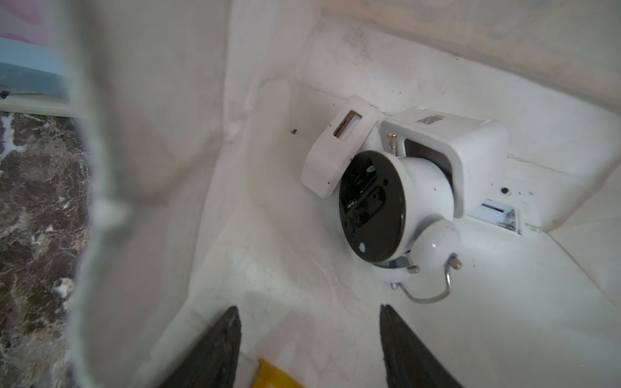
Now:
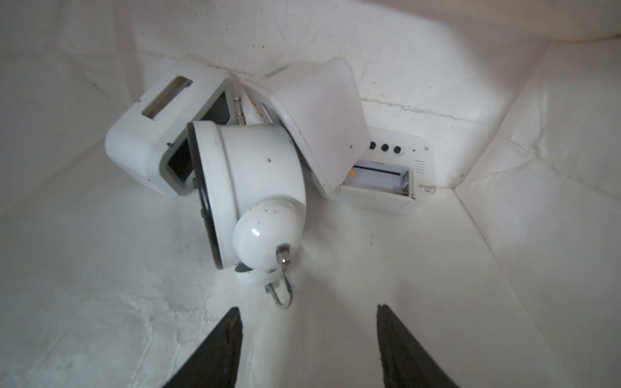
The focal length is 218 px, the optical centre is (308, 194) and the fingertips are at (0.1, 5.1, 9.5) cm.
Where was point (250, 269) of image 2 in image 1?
[405, 268]
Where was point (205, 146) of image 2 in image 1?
[402, 174]
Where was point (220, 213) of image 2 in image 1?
[408, 223]
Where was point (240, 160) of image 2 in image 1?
[420, 187]
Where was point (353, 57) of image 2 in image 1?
[473, 110]
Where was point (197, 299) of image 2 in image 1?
[347, 280]
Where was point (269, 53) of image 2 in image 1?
[403, 98]
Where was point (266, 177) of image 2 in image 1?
[434, 202]
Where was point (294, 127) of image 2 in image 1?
[465, 168]
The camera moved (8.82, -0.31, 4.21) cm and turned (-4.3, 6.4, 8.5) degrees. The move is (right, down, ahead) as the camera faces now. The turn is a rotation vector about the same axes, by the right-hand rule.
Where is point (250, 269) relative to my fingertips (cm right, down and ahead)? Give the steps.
Match in image 1: (405, 268)
Lens distortion: small
Corrected for the turn = (405, 268) rotated by (4.3, -6.4, -8.5) degrees = (384, 235)
Shift in x = 384 - 250 = 134 px
Pixels from centre = 384 - 308 = 76 px
Depth = (focal length * move right - pixels from centre * move ahead) / shift = (218 * 8.82 - 76 * 4.21) / 134 = (1922.76 - 319.96) / 134 = 1602.8 / 134 = 12.0 cm
Right of the camera ~ -3.2 cm
Down from the camera ~ 3.8 cm
Offset = (right, down, depth) - fingertips = (-3.2, 3.8, 12.0) - (0.1, 5.1, 9.5) = (-3.3, -1.3, 2.5) cm
Is that point where the fingertips would close? no
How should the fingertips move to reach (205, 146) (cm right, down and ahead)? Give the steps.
Match in image 1: (402, 174)
Lens distortion: small
Corrected for the turn = (402, 174) rotated by (4.3, -6.4, -8.5) degrees = (370, 147)
Shift in x = 370 - 205 = 165 px
Pixels from centre = 370 - 308 = 62 px
Depth = (focal length * move right - pixels from centre * move ahead) / shift = (218 * 8.82 - 62 * 4.21) / 165 = (1922.76 - 261.02) / 165 = 1661.74 / 165 = 10.1 cm
Right of the camera = (x - centre x) * depth / focal length = (205 - 308) * 10.1 / 218 = -4.8 cm
Down from the camera = (y - centre y) * depth / focal length = (146 - 194) * 10.1 / 218 = -2.2 cm
Offset = (right, down, depth) - fingertips = (-4.8, -2.2, 10.1) - (0.1, 5.1, 9.5) = (-4.9, -7.3, 0.6) cm
Is that point where the fingertips would close? no
